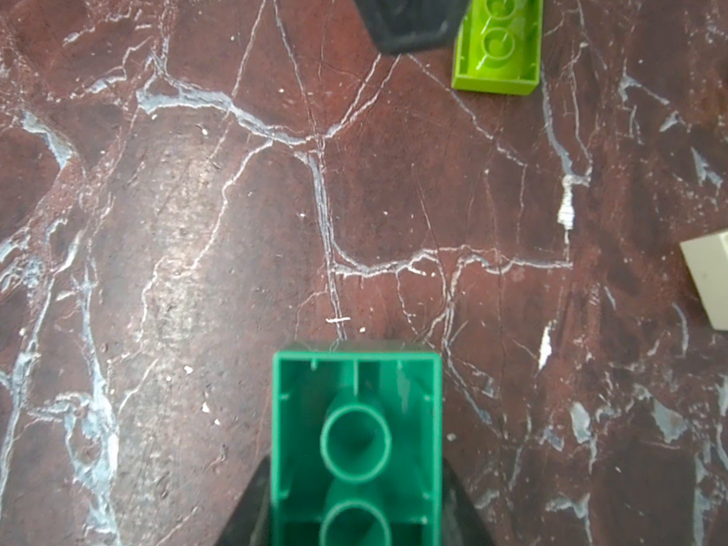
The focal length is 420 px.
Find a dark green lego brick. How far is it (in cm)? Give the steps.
Pixel: (355, 445)
Edges: (271, 481), (440, 481)
Size in pixels = 440 - 271 = 169 px
Actual size ≈ 3.1 cm
Depth = focal length × actual size / size in pixels = 420 × 3.1 / 169 = 7.7 cm
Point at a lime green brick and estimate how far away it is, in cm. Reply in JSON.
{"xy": [496, 50], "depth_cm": 17.1}
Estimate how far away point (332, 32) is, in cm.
18.3
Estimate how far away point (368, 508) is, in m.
0.074
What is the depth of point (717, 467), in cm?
15.2
